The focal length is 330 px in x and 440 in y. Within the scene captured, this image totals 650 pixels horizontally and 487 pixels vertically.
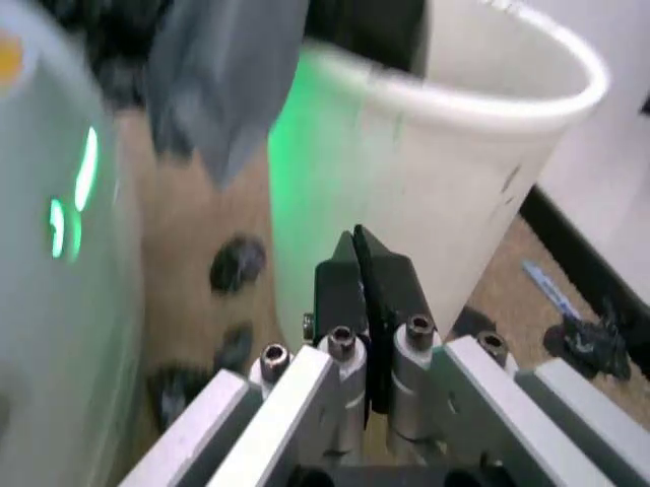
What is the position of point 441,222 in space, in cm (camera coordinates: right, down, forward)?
(7.6, -1.1, 20.5)

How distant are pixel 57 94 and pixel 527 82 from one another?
36.0cm

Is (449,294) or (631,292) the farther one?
(631,292)

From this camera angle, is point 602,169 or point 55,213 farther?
point 602,169

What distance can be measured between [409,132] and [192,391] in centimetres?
28.7

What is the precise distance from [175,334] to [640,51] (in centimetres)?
63.4

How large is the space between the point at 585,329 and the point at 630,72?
0.260 metres

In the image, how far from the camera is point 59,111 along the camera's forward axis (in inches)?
7.91

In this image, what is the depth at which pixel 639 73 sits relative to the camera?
418 mm

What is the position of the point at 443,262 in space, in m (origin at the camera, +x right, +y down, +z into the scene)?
(0.085, 0.008, 0.226)

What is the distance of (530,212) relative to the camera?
1.863ft

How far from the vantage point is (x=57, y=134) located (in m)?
0.199

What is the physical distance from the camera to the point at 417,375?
8.5 cm

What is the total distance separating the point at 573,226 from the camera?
1.658 feet

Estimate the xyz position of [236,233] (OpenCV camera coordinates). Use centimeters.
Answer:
(-12.1, -1.4, 47.5)

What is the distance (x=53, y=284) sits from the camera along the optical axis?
0.637 feet

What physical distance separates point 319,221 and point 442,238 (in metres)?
0.086

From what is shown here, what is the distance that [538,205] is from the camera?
55.3 centimetres

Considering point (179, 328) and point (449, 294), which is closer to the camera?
point (449, 294)

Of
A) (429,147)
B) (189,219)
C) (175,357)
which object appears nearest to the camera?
(429,147)

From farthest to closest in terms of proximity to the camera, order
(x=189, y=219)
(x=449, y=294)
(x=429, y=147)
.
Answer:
1. (x=189, y=219)
2. (x=449, y=294)
3. (x=429, y=147)

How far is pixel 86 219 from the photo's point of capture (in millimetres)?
222

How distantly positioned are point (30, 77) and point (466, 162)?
9.56 inches
